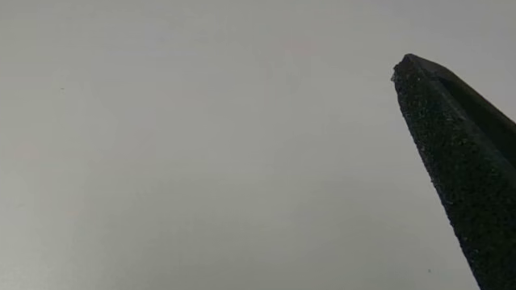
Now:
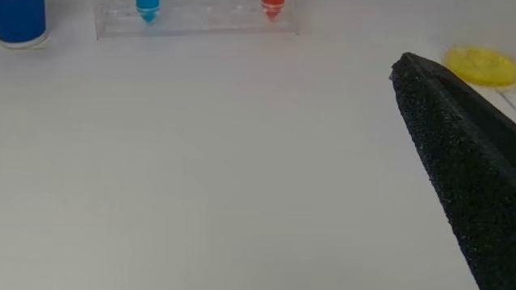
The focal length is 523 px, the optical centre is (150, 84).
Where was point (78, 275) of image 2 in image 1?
[48, 163]
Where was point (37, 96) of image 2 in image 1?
out of view
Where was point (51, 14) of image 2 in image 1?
out of view
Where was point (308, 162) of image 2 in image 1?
[333, 45]
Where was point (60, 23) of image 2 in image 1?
out of view
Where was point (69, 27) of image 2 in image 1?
out of view
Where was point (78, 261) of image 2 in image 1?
[48, 146]
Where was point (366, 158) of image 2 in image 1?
[403, 43]
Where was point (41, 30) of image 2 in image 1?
out of view
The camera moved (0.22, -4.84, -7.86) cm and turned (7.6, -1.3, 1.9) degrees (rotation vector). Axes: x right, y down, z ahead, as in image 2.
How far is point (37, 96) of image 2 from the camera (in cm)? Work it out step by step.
In image 1: out of view, so can't triangulate
Depth ≈ 52.8 cm
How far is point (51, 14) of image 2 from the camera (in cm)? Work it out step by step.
In image 1: out of view, so can't triangulate
Depth ≈ 69.1 cm
